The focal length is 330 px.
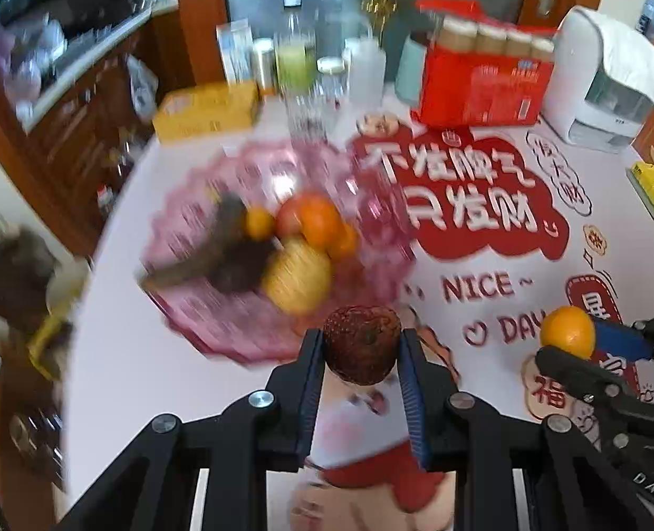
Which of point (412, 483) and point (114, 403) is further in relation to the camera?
point (114, 403)

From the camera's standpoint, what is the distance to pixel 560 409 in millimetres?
262

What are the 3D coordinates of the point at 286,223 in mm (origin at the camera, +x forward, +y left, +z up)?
(328, 42, 43)

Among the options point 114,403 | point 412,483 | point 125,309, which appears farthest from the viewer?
point 125,309

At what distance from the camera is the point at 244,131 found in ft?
1.662

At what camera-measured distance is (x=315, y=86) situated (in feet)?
1.724

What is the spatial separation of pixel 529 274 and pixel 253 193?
36.4 cm

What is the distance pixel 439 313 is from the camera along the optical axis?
33.2 centimetres

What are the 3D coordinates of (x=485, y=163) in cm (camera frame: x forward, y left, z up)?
(46.0, -25.3, 16.5)

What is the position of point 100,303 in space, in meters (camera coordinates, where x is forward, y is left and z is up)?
(0.345, 0.296, -0.051)

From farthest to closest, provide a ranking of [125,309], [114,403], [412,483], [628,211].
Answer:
[628,211], [125,309], [114,403], [412,483]

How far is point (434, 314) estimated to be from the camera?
1.088 feet

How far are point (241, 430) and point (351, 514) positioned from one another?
0.824 feet

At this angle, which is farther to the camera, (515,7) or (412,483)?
(515,7)

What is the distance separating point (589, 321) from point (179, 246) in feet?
1.199

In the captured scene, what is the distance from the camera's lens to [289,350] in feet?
0.819

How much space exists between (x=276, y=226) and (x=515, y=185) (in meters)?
0.370

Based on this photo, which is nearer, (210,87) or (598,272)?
(598,272)

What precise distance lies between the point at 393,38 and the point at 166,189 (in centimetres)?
51.4

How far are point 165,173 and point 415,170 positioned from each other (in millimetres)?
391

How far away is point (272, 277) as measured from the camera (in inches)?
11.56

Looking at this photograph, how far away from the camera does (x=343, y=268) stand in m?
0.307

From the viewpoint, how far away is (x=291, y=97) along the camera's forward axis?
1.650 feet
